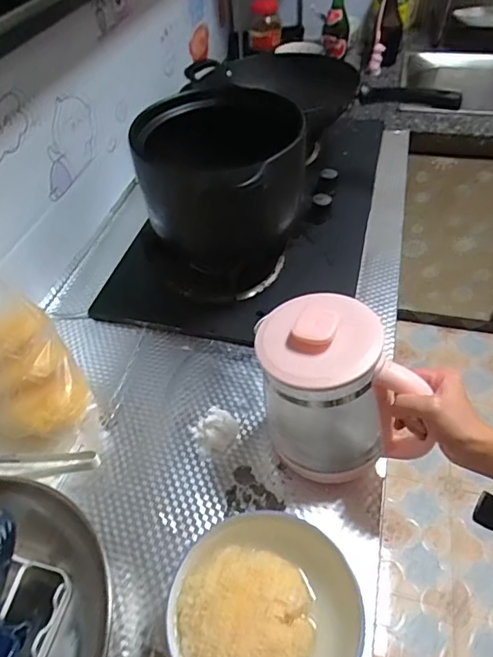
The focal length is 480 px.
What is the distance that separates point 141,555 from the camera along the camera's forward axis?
565 mm

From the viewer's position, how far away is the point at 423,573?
1.239 m

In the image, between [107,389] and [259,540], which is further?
[107,389]

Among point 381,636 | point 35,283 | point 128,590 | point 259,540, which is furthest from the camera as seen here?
point 381,636

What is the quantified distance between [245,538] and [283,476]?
134mm

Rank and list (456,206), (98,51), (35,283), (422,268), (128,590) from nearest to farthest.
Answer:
1. (128,590)
2. (35,283)
3. (98,51)
4. (456,206)
5. (422,268)

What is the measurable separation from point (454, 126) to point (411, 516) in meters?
1.022

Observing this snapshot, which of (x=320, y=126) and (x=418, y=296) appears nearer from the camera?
(x=320, y=126)

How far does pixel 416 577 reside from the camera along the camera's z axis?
1.234 metres

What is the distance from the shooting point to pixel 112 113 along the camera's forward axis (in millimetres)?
960

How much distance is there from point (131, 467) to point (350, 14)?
61.84 inches

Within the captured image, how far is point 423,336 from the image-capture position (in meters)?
1.810

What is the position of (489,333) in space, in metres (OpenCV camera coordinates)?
(0.886, 0.018, 1.774)

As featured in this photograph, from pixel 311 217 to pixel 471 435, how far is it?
0.583 m

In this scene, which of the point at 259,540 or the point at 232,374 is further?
the point at 232,374

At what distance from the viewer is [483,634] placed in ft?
3.791

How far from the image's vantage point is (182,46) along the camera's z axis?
3.966 feet

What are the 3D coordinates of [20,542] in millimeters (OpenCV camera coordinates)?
(-260, 246, 559)

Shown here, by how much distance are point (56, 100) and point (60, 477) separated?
0.598 meters

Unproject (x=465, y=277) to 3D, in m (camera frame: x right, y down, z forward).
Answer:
(0.727, -0.170, 1.610)

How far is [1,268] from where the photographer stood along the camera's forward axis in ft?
2.329

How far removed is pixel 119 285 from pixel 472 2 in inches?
64.76

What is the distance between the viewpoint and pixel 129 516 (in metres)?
0.594
